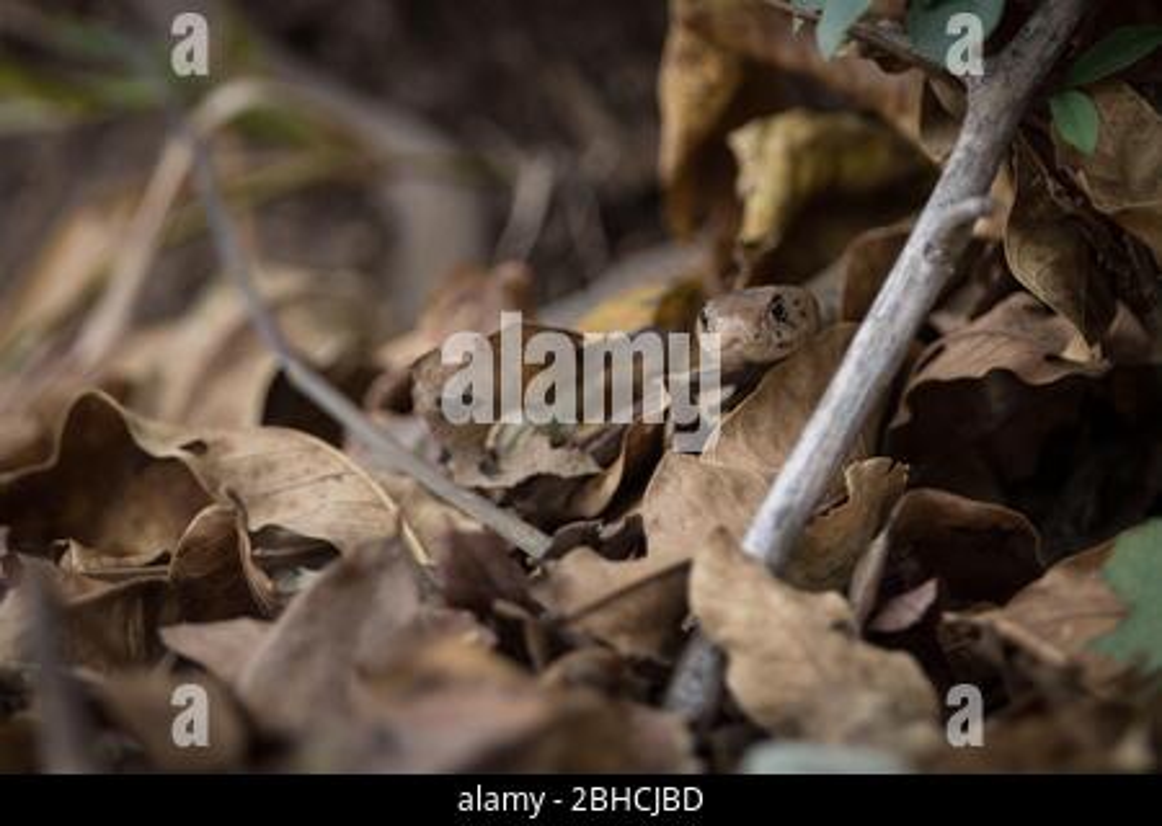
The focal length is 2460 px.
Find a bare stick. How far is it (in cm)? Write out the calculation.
Pixel: (324, 385)
Endpoints: (184, 127), (530, 556)
Apparent size = √((530 - 184)² + (556 - 127)²) = 551 px
Actual size ≈ 11.0 cm
Distance from the camera = focal length × actual size / apparent size = 2460 × 11.0 / 551 = 49.1 cm
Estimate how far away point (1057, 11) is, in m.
0.441
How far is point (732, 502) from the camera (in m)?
0.422
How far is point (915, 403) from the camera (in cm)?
46.8
